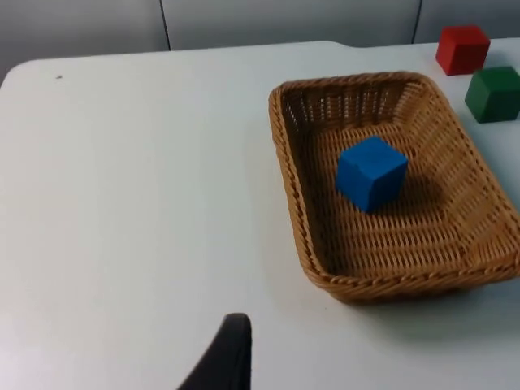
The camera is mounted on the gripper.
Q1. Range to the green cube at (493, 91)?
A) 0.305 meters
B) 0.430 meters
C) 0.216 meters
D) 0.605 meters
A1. D)

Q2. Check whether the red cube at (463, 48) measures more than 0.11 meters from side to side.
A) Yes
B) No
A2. B)

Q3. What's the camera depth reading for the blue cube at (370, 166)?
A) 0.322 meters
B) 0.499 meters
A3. B)

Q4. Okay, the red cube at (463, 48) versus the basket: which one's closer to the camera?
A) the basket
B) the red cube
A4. A)

